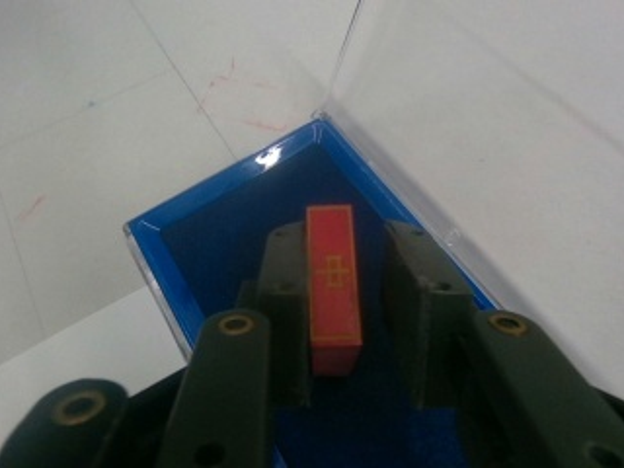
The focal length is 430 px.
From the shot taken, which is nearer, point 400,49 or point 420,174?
point 420,174

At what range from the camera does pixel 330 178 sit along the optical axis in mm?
151

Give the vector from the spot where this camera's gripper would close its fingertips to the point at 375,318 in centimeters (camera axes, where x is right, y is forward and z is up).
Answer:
(1.0, 0.8, -1.8)

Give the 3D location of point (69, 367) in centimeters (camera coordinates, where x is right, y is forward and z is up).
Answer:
(-8.1, 14.0, -4.5)

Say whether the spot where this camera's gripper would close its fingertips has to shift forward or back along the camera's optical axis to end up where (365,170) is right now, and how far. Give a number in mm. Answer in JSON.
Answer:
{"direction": "forward", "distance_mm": 36}

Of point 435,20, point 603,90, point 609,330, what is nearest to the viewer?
point 609,330

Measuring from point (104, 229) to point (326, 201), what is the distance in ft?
0.290

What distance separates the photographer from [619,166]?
0.165 meters

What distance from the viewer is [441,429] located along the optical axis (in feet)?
0.370

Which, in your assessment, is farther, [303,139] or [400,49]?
[400,49]

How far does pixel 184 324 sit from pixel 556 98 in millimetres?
176

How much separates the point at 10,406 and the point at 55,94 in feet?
0.458

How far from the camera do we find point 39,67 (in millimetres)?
207

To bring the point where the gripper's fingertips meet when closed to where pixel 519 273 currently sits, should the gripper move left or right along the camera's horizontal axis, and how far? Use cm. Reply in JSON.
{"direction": "right", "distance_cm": 6.5}

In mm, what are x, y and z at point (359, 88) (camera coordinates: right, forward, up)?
(21, 190, 65)

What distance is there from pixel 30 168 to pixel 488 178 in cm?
19.0

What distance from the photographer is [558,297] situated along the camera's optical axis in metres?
0.144

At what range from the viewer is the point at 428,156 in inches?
6.76

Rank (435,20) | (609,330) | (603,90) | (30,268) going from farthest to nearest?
(435,20), (603,90), (30,268), (609,330)

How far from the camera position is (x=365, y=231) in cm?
14.1

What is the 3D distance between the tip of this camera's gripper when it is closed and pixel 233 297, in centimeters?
4.0

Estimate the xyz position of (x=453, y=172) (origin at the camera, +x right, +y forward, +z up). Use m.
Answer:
(0.056, 0.168, 0.024)

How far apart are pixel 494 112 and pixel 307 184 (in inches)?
3.60

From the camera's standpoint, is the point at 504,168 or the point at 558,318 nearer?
the point at 558,318

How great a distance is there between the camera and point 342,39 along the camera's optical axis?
205 mm

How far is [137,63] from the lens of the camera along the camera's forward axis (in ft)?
0.673

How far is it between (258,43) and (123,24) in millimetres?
74
